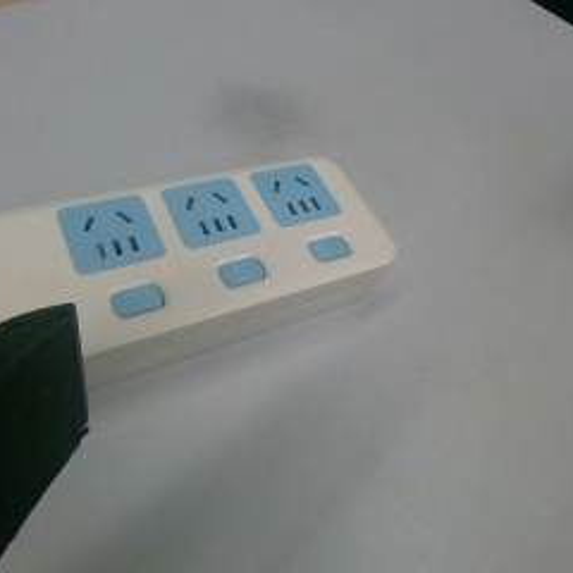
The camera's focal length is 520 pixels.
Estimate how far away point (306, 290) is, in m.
0.212
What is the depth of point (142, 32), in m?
0.337
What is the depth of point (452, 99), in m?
0.378
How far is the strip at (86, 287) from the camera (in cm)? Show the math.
Real span ≈ 7.4 cm
Endpoints: (71, 201), (103, 382)
Span in the image = √((103 - 71)² + (382 - 201)²) = 184 px
Depth = focal length × real span / span in the image = 520 × 7.4 / 184 = 20.9 cm
